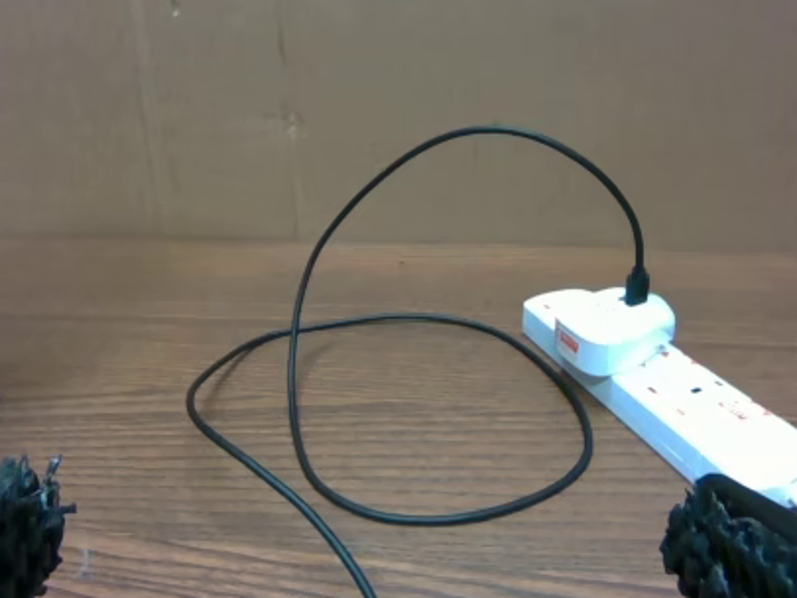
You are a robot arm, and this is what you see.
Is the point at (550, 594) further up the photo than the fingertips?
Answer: no
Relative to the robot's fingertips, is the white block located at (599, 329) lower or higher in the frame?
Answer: higher
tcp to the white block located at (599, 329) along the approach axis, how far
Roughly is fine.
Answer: 26 centimetres
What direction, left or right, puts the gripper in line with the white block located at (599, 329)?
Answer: right
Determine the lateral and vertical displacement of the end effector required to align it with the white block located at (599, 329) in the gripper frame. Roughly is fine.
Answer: right by 13 centimetres; down by 12 centimetres
